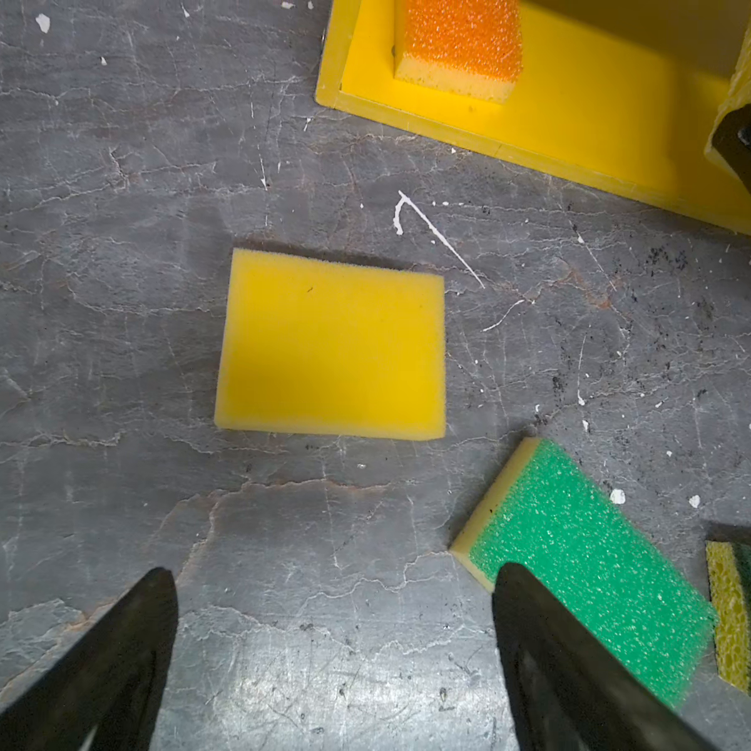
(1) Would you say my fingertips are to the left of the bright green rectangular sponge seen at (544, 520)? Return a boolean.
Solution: True
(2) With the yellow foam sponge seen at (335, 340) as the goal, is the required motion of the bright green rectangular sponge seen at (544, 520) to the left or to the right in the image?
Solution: left
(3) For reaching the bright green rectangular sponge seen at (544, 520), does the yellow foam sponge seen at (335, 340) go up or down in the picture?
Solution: down
